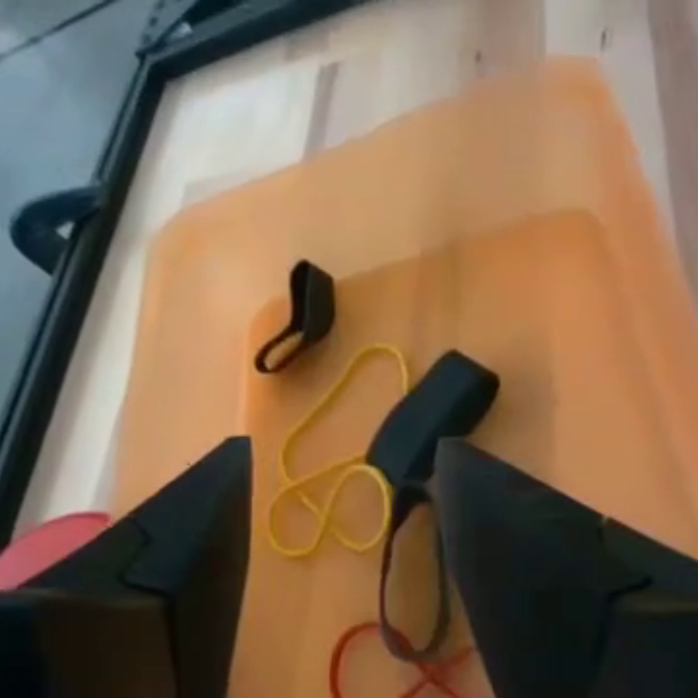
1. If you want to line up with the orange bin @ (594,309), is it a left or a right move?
right
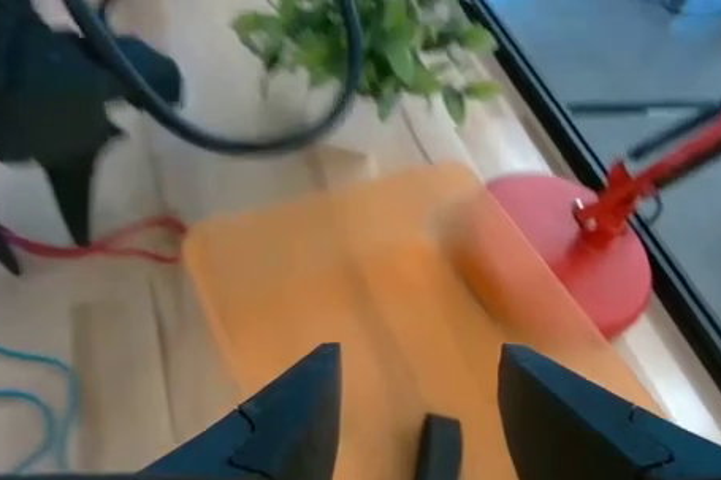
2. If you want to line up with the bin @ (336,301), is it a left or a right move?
left
